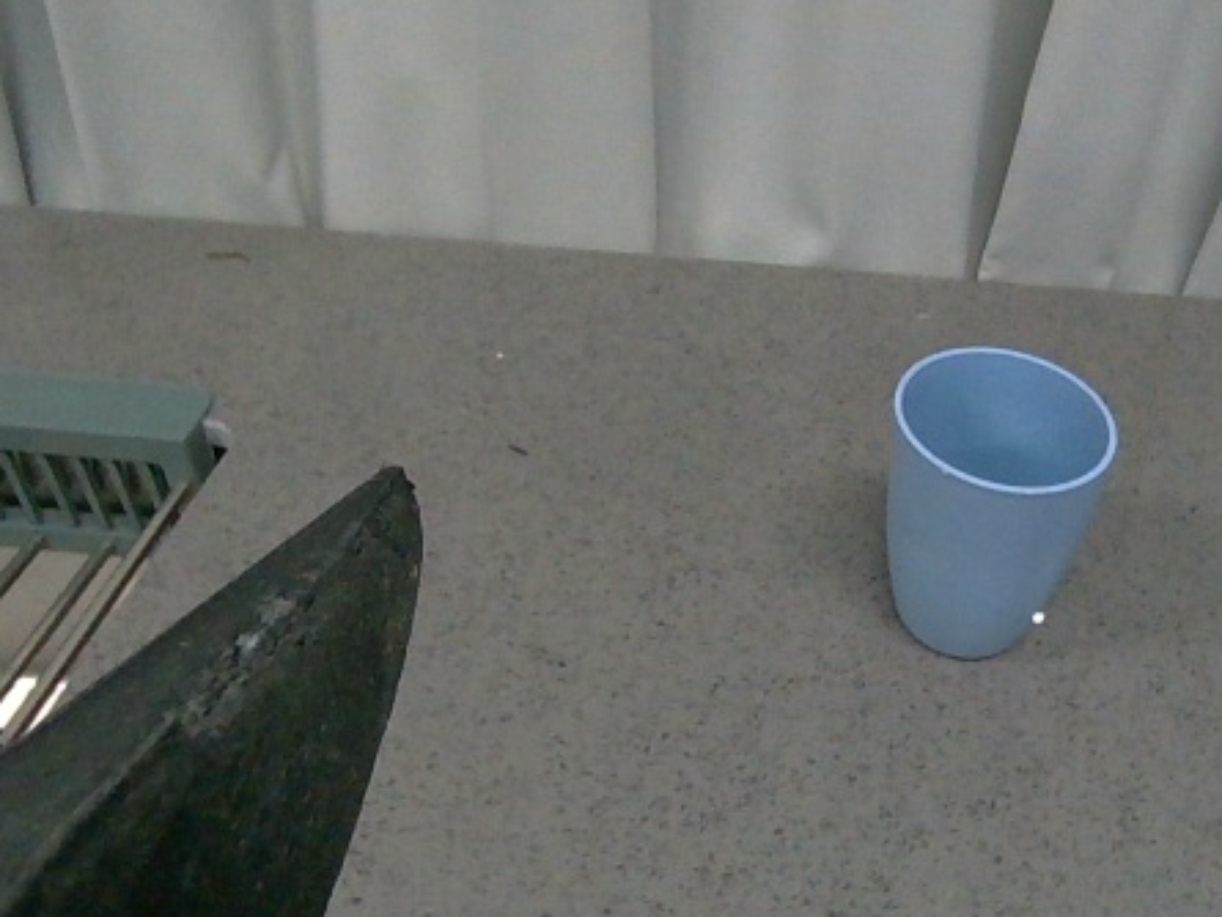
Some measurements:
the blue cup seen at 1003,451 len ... 11.5cm.
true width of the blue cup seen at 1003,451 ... 7.1cm.
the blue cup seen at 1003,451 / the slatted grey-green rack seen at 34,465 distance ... 43.3cm.
